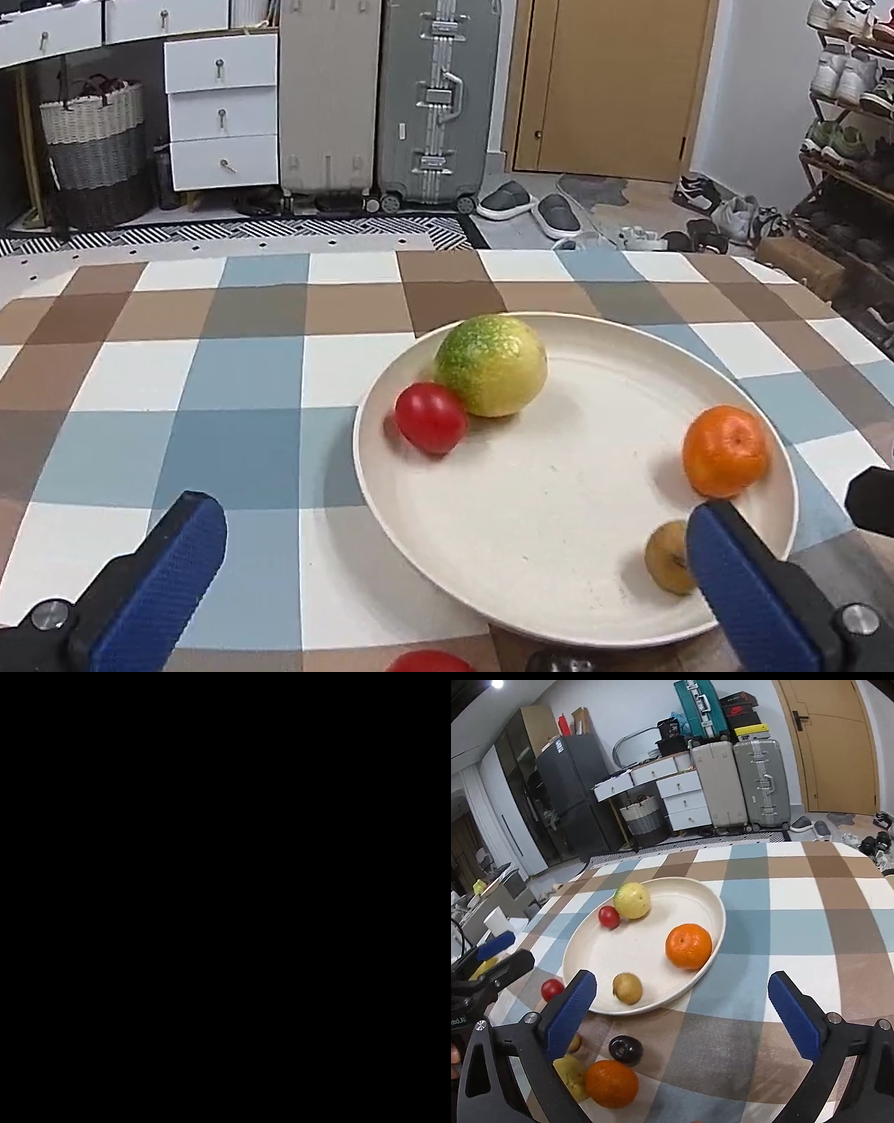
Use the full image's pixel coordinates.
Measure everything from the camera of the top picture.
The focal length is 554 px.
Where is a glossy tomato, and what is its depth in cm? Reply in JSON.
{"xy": [432, 418], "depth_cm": 22.8}
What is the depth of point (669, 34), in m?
1.98
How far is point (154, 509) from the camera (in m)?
0.20
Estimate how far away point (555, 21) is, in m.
1.90
